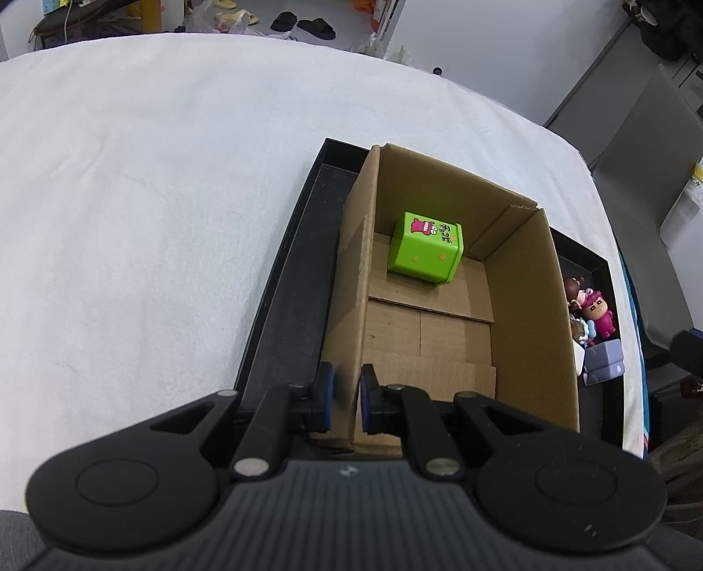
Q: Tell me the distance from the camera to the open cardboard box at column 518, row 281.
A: Close to 9.9 inches.
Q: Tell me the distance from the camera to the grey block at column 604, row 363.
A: Close to 10.9 inches.
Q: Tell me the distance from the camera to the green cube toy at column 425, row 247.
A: Close to 9.7 inches.
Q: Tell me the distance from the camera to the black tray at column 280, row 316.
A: Close to 9.8 inches.
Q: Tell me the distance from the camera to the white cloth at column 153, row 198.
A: Close to 10.5 inches.
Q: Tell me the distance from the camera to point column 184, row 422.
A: Close to 2.9 inches.
